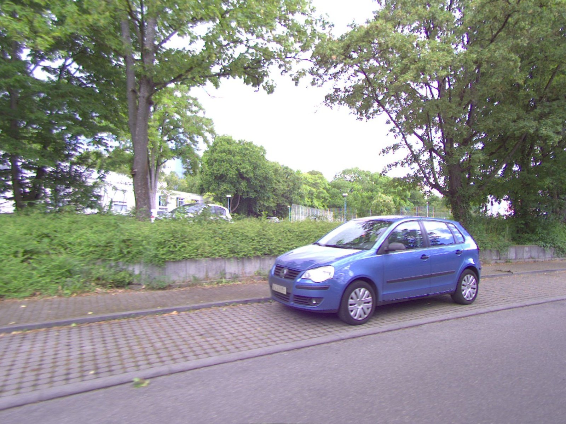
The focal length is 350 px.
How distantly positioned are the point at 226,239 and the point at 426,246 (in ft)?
13.3

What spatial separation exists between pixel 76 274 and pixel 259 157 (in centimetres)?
5540

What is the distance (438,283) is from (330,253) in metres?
2.05

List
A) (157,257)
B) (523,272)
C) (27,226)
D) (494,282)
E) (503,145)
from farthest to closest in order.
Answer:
(503,145)
(523,272)
(494,282)
(27,226)
(157,257)

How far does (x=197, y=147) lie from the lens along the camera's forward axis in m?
33.8

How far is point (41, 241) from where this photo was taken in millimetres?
6539

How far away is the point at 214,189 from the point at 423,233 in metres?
52.4

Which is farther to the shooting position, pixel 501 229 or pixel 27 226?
pixel 501 229

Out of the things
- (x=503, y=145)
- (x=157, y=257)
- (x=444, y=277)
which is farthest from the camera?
(x=503, y=145)

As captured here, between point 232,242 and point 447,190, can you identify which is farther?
point 447,190

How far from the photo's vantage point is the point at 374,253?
4.88m

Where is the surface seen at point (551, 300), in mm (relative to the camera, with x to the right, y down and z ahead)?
(4789, 1517, 6246)

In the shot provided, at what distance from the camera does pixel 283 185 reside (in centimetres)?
7758

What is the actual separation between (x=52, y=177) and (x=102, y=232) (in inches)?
241

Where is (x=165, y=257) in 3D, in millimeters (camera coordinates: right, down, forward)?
(-2243, 843, 6628)

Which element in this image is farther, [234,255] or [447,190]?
[447,190]

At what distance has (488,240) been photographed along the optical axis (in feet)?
37.4

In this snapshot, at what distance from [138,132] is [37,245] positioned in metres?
4.62

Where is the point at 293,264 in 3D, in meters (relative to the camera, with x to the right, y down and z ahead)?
(0.15, 0.71, 4.86)

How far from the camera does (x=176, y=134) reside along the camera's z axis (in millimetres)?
35144

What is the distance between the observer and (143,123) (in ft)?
33.0

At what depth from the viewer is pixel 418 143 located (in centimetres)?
1277

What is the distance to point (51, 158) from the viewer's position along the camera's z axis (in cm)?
986
